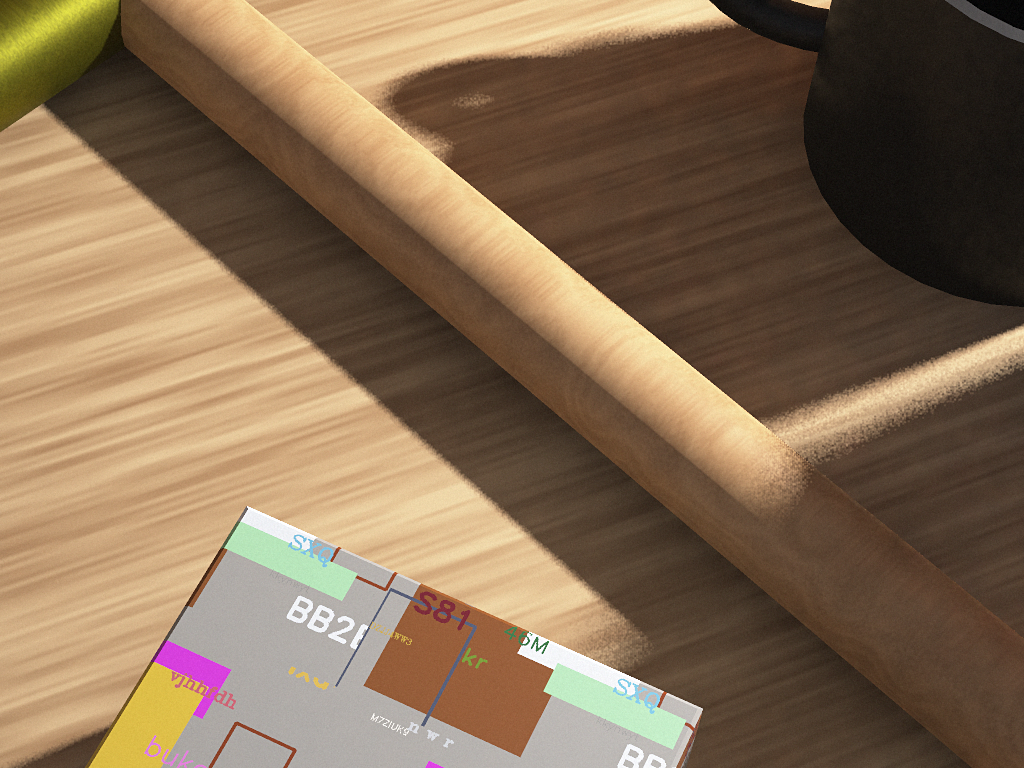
Is the surface at (320, 547) or is the surface at (1005, 250) the farther one from the camera?
Answer: the surface at (1005, 250)
Along the viewing direction, how far away is the surface at (881, 205)?
Answer: 496 mm
Could you estimate how far the surface at (523, 196) is from the camera?
Answer: 512 mm
